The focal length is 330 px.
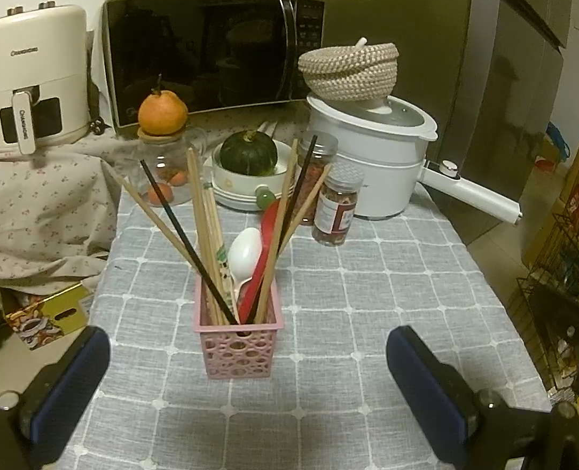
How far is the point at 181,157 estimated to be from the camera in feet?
1.751

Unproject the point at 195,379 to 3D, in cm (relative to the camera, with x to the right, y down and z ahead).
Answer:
(-9.7, 15.4, 31.4)

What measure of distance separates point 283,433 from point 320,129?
0.434 metres

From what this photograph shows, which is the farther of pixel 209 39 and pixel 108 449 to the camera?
pixel 209 39

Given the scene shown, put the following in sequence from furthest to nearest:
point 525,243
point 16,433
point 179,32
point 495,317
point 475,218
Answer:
point 525,243, point 475,218, point 179,32, point 495,317, point 16,433

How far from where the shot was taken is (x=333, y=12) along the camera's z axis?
0.777 metres

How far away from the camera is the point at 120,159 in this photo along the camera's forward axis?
0.567 metres

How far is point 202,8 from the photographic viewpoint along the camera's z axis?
1.519ft

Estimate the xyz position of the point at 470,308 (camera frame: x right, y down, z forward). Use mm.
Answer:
(277, 108, 435)

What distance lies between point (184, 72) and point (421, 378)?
59.7 centimetres

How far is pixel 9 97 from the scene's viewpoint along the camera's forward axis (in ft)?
1.274

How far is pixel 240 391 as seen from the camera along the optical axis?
0.313 meters

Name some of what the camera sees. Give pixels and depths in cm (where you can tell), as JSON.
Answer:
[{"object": "pink perforated plastic basket", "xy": [240, 345], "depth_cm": 28.5}, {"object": "white plastic spoon", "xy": [245, 255], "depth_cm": 30.8}, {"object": "grey checked tablecloth", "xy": [315, 303], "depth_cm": 42.1}, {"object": "glass jar", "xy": [167, 158]}, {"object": "white bowl", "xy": [243, 183], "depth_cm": 50.7}]

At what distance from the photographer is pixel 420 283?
18.45 inches

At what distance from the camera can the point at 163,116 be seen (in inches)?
17.67

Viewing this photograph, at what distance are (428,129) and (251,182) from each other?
30.1cm

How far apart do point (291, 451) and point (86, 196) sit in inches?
21.99

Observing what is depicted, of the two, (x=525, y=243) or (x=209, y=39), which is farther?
(x=525, y=243)
